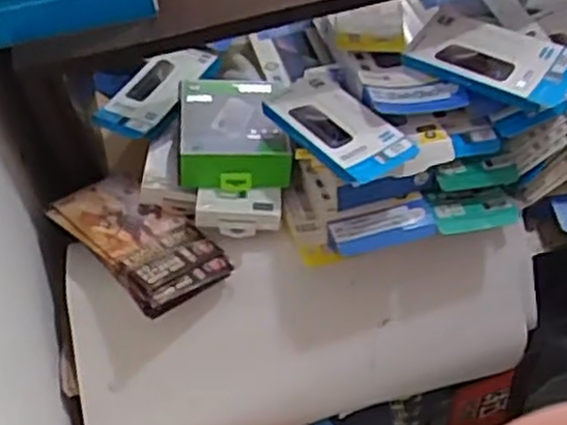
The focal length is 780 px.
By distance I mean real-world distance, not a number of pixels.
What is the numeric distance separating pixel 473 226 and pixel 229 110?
0.345m

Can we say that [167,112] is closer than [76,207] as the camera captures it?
No

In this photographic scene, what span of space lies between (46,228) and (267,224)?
281 mm

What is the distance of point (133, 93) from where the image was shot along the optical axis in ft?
3.696

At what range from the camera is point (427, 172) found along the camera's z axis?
3.087ft

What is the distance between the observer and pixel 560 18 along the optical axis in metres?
1.061

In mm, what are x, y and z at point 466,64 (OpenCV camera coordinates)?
(228, -184, 965)

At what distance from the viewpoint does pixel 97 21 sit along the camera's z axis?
885 millimetres

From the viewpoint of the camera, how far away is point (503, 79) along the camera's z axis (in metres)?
0.943

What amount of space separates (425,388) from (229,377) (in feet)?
0.873

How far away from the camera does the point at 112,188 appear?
3.360 feet

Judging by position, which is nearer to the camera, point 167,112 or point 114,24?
point 114,24

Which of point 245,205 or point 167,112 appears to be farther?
point 167,112

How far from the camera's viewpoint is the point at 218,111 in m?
1.016

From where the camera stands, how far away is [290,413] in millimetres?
966

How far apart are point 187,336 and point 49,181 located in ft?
0.868

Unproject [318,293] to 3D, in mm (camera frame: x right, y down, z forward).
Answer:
(44, 102, 970)

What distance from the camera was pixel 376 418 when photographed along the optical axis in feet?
3.350

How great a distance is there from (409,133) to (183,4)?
0.308 meters

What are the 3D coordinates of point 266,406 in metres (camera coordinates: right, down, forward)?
(-0.020, 0.240, 0.957)

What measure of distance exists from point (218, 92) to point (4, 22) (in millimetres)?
300
